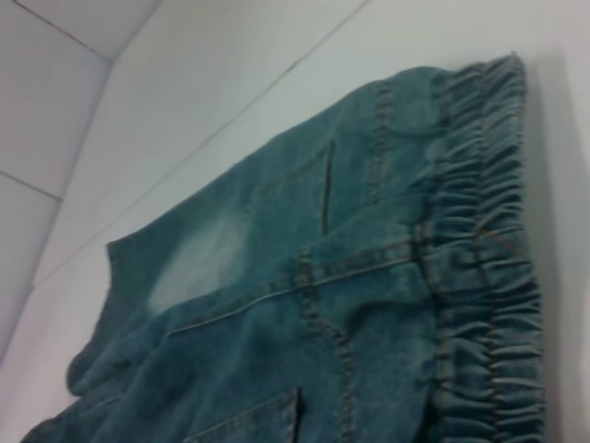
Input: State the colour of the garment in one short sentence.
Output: The garment is blue.
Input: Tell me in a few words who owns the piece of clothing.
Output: Can't tell from the photo.
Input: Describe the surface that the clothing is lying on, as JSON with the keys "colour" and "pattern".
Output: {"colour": "white", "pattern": "thin dark straight lines, like joins between tiles or panels"}
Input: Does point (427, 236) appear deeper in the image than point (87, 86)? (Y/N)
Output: N
